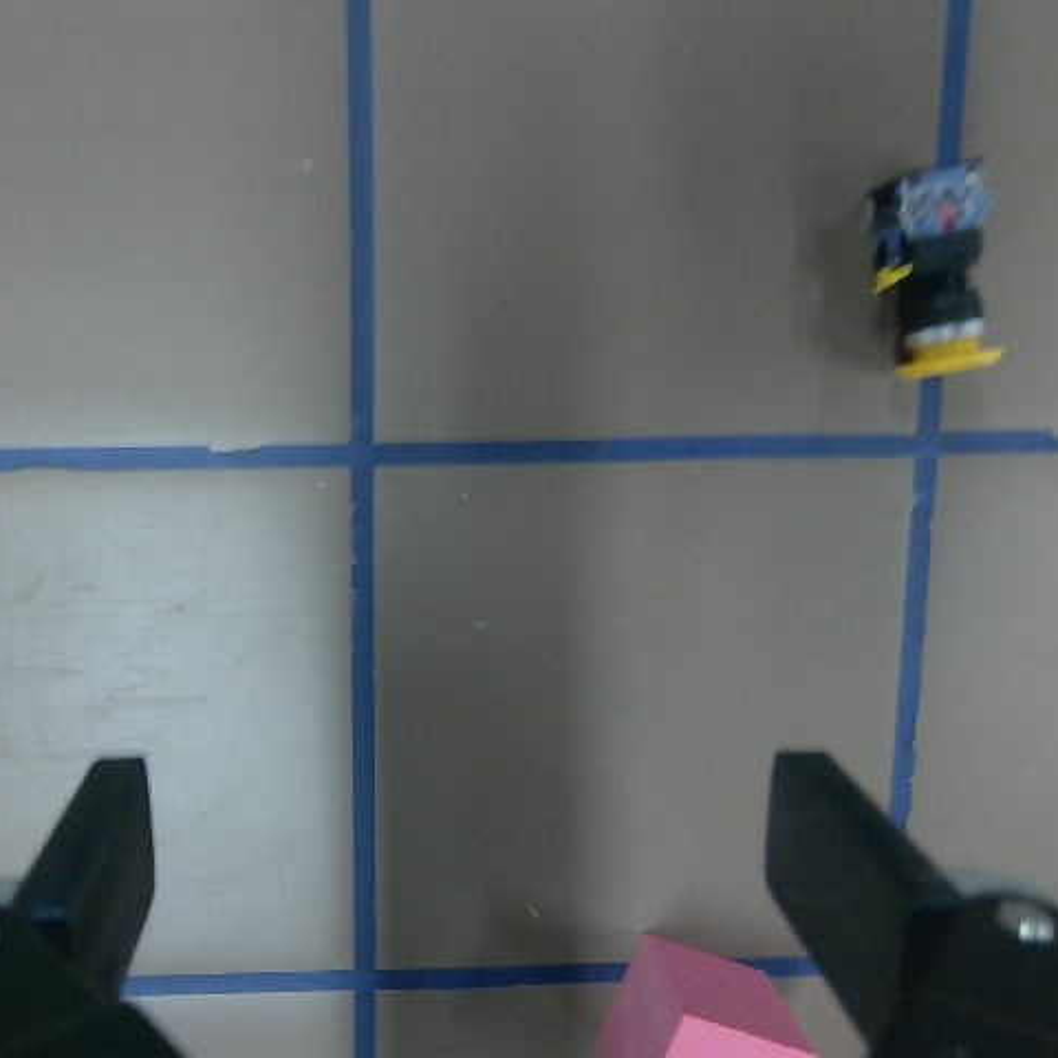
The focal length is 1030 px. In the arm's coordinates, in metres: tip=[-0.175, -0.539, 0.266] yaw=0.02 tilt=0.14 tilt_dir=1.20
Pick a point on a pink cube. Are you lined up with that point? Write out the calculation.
Pink cube: pixel (686, 1003)
Going straight down, the gripper lands at: (393, 565)
Offset right in the picture: about 0.115 m
Offset up in the picture: about -0.174 m
Picture right, in the arm's axes = (cos(yaw), sin(yaw)) = (cos(0.02), sin(0.02)) = (1.000, 0.020)
Picture up, in the arm's axes = (-sin(yaw), cos(yaw)) = (-0.020, 1.000)
Move = offset right * picture right + offset up * picture up = 0.115 * (1.000, 0.020) + (-0.174) * (-0.020, 1.000) = (0.118, -0.172) m
New position = tip + move = (-0.175, -0.539) + (0.118, -0.172) = (-0.057, -0.711) m
Distance to move = sqrt(0.118^2 + (-0.172)^2) = 0.209 m
Lined up (within 0.02 m)? 0.209 >= 0.02, so no
